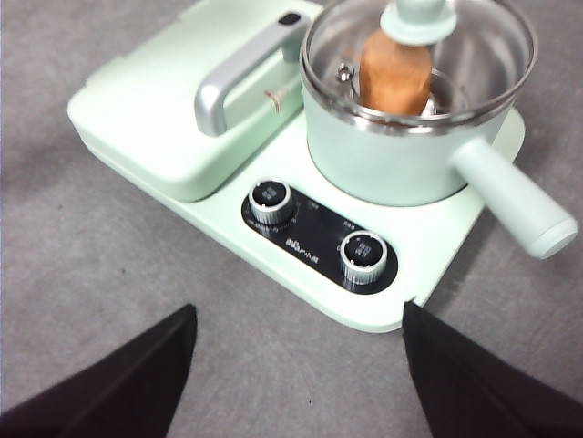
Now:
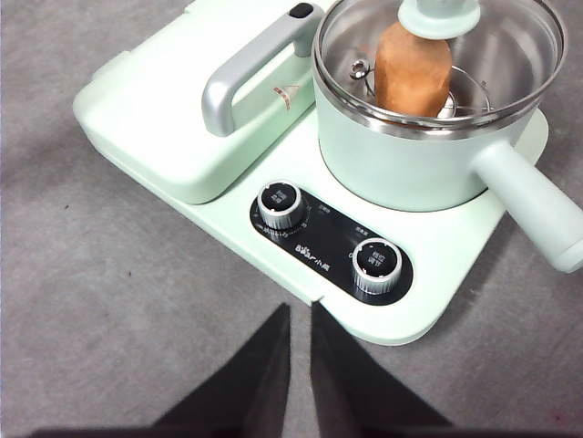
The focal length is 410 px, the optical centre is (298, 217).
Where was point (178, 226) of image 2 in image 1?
[171, 225]
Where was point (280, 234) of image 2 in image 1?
[270, 230]
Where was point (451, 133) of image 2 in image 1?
[431, 131]
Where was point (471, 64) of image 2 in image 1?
[450, 68]
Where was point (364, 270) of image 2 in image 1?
[352, 261]
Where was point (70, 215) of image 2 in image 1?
[64, 215]
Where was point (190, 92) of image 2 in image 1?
[183, 95]
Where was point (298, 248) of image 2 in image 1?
[288, 242]
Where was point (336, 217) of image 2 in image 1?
[324, 213]
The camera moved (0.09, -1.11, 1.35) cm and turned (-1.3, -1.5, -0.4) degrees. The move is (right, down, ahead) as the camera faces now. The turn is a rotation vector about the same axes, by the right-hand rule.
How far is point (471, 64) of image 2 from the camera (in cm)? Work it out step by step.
Same point in image 1: (450, 68)
Lens distortion: small
Corrected for the turn = (450, 68) rotated by (1.3, 1.5, 0.4) degrees = (465, 57)
Disparity in y = 57 - 64 = -7 px, too small to triangulate
Depth by eye ≈ 32.0 cm
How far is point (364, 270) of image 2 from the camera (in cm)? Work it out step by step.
Same point in image 1: (352, 261)
Lens distortion: small
Corrected for the turn = (352, 261) rotated by (1.3, 1.5, 0.4) degrees = (363, 252)
Disparity in y = 252 - 270 = -18 px
Pixels from centre = 252 - 217 = 35 px
Depth = (focal length * move down - pixels from centre * move ahead) / disparity = (410 * (-1.11) - 35 * 1.35) / (-18) = (-455.1 - 47.25) / (-18) = -502.35 / (-18) = 27.9 cm
